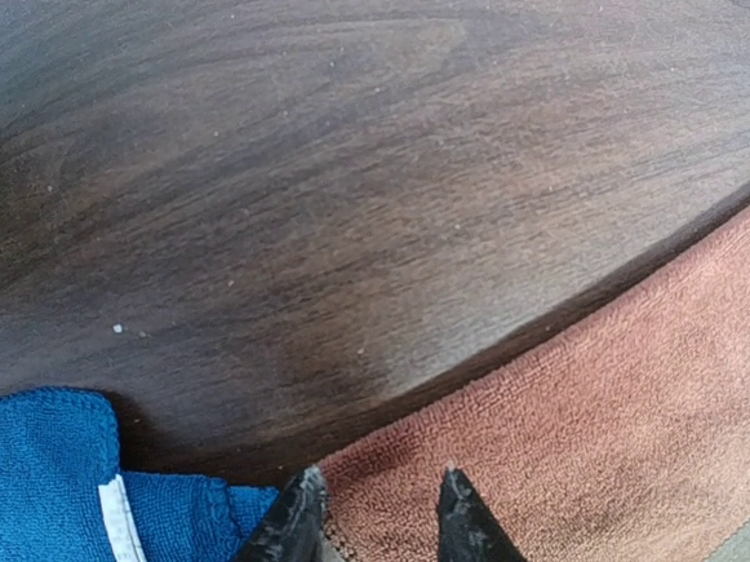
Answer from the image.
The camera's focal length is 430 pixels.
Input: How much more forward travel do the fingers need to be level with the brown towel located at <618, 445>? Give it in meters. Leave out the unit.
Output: 0.018
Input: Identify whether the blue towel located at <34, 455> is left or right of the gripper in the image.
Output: left
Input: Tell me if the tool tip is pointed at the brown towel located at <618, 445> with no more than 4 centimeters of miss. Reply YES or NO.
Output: NO
